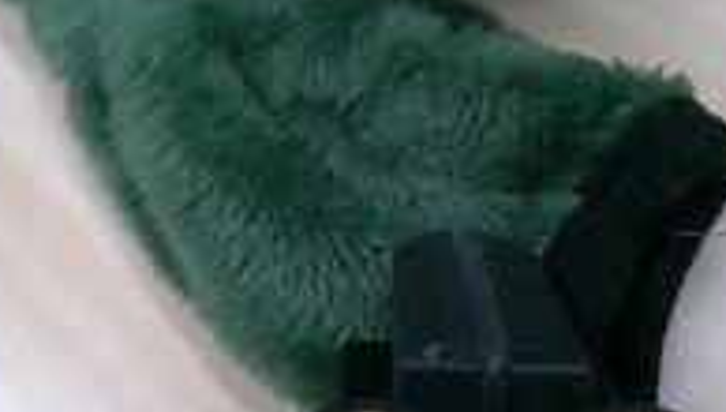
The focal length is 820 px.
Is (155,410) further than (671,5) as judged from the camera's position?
No

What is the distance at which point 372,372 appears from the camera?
0.084 meters

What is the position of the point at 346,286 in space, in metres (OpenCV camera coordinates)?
(-0.002, 0.010, 0.099)

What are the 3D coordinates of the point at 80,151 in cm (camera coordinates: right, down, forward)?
(-4.6, -0.9, 13.4)

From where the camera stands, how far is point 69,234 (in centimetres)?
12.9

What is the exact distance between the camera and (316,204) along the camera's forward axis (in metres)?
0.105

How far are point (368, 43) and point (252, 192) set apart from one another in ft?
0.120

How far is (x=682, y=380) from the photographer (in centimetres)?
10.4

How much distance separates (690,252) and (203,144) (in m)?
0.065

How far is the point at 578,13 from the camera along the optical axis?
0.138m

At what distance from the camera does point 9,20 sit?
149 mm

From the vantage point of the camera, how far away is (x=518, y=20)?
13.9cm

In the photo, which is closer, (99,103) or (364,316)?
(364,316)

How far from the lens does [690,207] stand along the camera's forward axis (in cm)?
10.2

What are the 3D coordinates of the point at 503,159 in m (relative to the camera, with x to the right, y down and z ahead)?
(0.019, -0.006, 0.111)

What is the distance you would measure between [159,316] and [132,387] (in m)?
0.011

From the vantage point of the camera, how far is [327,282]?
10.0 cm

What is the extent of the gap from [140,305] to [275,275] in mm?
32

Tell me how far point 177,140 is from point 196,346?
1.14 inches

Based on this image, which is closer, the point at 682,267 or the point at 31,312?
the point at 682,267

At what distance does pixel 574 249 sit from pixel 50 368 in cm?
7.7
